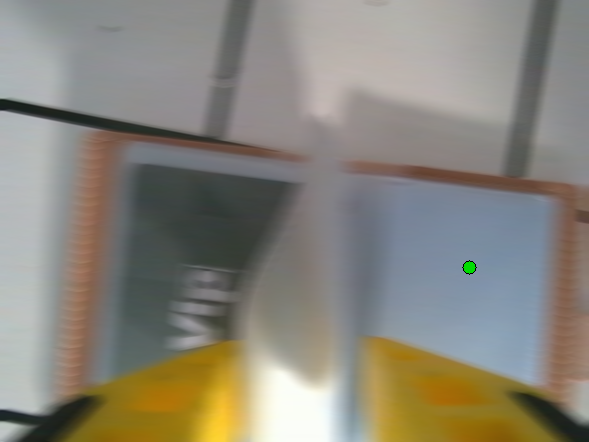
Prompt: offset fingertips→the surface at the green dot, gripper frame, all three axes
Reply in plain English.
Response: Shift 0.052 m right, 0.011 m up and 0.026 m forward.

